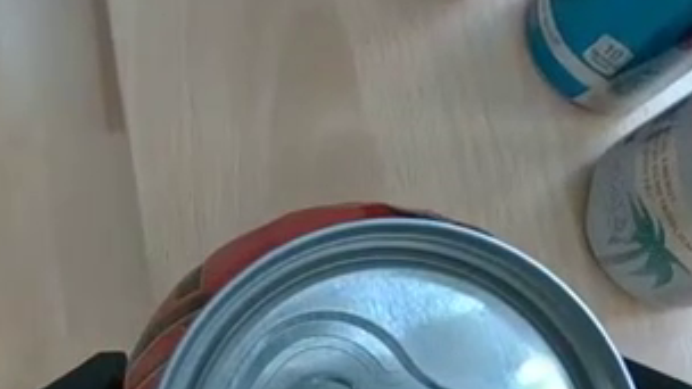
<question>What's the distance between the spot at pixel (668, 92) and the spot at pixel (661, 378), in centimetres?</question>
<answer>17.4</answer>
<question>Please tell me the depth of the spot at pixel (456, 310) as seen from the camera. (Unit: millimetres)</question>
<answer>83</answer>
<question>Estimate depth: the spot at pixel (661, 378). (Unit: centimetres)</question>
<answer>9.5</answer>
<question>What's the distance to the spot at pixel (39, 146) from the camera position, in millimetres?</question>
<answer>247</answer>
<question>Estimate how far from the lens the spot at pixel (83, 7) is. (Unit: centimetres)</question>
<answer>26.7</answer>
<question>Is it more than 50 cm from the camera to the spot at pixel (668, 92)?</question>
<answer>nope</answer>
